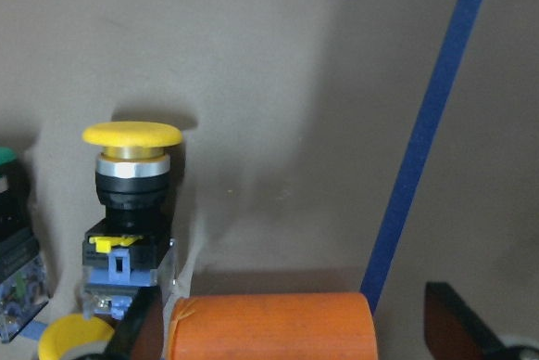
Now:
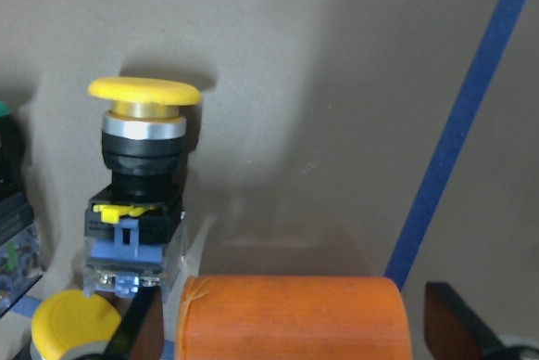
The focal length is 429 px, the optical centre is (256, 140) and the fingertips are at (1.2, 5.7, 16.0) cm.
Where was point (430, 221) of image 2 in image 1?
[399, 238]
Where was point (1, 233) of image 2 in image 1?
[10, 264]
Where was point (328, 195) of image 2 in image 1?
[303, 218]
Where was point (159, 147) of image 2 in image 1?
[145, 183]
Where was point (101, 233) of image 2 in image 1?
[97, 262]
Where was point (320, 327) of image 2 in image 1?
[295, 340]
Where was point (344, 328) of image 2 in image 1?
[317, 340]
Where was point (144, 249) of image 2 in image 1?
[136, 274]
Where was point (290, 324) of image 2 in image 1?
[268, 338]
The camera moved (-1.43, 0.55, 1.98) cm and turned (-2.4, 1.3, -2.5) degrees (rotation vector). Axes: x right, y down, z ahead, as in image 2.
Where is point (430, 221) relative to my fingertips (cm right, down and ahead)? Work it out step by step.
Same point in image 1: (399, 238)
Lens distortion: small
With the camera's turn undone = (399, 238) rotated by (2.4, -1.3, 2.5) degrees = (383, 224)
Disparity in x = 383 - 430 = -47 px
Pixels from centre = 383 - 256 = 127 px
Depth = (focal length * move right - pixels from centre * move ahead) / disparity = (429 * (-1.43) - 127 * 1.98) / (-47) = (-613.47 - 251.46) / (-47) = -864.93 / (-47) = 18.4 cm
Right of the camera = (x - centre x) * depth / focal length = (430 - 256) * 18.4 / 429 = 7.5 cm
Down from the camera = (y - centre y) * depth / focal length = (221 - 140) * 18.4 / 429 = 3.5 cm
From the fingertips = (right, down, depth) - fingertips = (7.5, 3.5, 18.4) - (1.2, 5.7, 16.0) = (6.3, -2.2, 2.4) cm
Would the fingertips close on that exact spot? no
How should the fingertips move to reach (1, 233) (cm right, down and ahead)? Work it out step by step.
Same point in image 1: (10, 264)
Lens distortion: small
With the camera's turn undone = (10, 264) rotated by (2.4, -1.3, 2.5) degrees = (-5, 235)
Disparity in x = -5 - 1 = -6 px, too small to triangulate
Depth by eye ≈ 16.1 cm
Right of the camera = (x - centre x) * depth / focal length = (1 - 256) * 16.1 / 429 = -9.6 cm
Down from the camera = (y - centre y) * depth / focal length = (233 - 140) * 16.1 / 429 = 3.5 cm
From the fingertips = (right, down, depth) - fingertips = (-9.6, 3.5, 16.1) - (1.2, 5.7, 16.0) = (-10.8, -2.2, 0.1) cm
Would the fingertips close on that exact spot? no
